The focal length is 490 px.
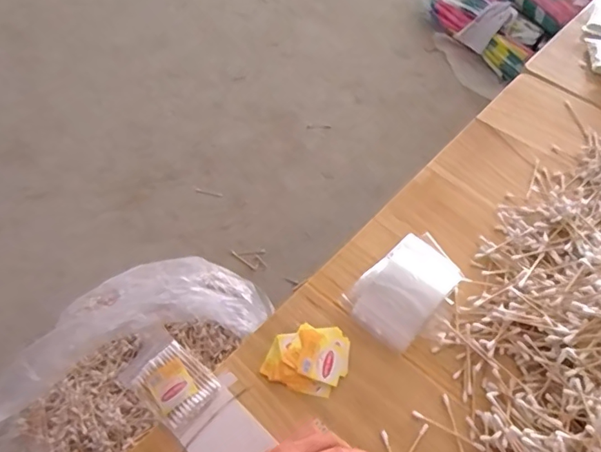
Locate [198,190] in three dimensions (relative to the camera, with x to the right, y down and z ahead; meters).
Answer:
(-0.249, -0.088, 1.195)

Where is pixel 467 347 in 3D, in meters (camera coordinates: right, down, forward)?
(0.165, 0.119, 0.479)

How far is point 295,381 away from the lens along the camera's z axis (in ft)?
1.530

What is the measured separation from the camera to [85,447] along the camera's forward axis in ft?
2.513

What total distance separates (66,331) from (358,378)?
0.575 metres

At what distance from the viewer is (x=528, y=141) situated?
646 millimetres

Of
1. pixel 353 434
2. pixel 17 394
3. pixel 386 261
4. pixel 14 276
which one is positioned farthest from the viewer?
pixel 14 276

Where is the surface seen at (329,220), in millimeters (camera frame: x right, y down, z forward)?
(71, -14, 1199)

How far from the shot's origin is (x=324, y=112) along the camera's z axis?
4.459 feet

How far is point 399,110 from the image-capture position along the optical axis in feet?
4.702

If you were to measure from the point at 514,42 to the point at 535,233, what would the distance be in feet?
3.487

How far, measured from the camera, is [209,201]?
118.8cm

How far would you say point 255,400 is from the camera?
1.527ft

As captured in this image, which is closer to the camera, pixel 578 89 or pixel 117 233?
pixel 578 89

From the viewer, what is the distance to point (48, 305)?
111.1 cm

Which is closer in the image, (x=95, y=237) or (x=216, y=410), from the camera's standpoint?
(x=216, y=410)

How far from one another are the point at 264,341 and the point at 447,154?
339 mm

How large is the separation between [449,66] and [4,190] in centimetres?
130.3

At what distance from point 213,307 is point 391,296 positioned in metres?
0.463

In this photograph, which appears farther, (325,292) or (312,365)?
(325,292)

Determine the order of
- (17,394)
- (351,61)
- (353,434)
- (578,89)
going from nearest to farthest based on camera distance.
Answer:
1. (353,434)
2. (578,89)
3. (17,394)
4. (351,61)

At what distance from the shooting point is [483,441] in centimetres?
43.0

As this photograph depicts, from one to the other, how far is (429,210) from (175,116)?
872mm
